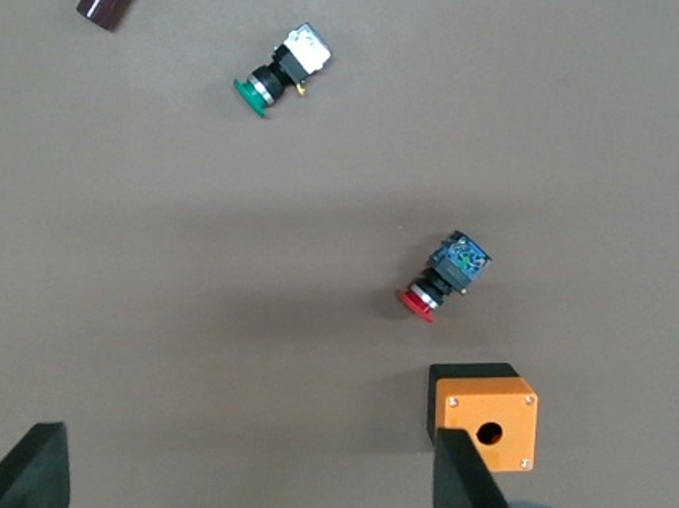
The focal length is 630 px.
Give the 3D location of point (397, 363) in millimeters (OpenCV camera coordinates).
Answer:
(52, 100, 584)

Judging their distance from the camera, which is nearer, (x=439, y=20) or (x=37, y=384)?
(x=439, y=20)

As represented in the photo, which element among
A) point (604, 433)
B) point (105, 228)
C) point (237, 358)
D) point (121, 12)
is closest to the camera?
point (121, 12)

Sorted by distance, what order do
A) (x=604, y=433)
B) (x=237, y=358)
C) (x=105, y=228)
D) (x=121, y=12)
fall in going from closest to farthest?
(x=121, y=12), (x=105, y=228), (x=237, y=358), (x=604, y=433)

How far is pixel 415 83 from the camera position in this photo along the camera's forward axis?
0.52 m

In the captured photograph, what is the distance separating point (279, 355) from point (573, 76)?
1.157ft

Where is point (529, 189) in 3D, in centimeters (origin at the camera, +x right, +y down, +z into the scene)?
(16.5, -5.7, 55.3)

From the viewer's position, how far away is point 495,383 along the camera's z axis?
557mm

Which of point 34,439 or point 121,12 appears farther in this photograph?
point 121,12

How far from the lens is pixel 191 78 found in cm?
50.8

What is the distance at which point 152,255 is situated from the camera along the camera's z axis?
543 mm

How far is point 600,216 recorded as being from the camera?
56.3cm

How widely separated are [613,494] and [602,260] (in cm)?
23.5

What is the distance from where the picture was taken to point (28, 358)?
1.829ft

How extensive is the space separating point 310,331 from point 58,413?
0.25 metres

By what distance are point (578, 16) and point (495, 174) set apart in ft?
0.48

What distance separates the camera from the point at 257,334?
56.7cm

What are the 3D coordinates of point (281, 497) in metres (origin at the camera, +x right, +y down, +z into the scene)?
(-0.057, 0.233, 0.609)

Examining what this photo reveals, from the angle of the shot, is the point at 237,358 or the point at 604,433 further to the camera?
the point at 604,433

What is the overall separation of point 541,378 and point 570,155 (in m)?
0.21

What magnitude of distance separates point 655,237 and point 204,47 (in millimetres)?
428

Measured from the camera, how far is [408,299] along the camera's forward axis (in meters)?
0.55

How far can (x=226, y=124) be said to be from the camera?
0.52 m
